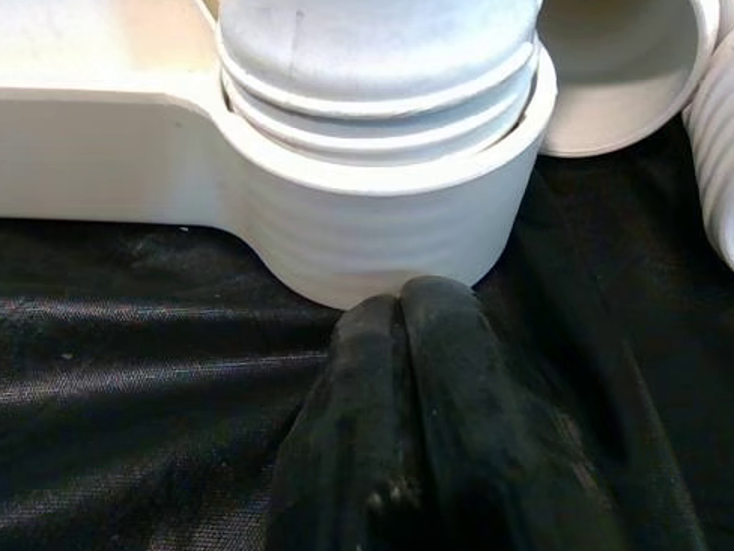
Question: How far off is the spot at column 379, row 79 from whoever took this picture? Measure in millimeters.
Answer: approx. 78 mm

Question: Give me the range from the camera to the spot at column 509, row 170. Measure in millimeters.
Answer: approx. 95 mm

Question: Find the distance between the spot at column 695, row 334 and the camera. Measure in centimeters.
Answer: approx. 11.9 cm

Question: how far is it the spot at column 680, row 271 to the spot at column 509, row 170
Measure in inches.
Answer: approx. 2.3 in

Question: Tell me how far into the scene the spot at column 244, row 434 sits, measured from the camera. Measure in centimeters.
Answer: approx. 11.0 cm

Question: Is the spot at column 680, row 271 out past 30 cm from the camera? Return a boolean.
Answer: false

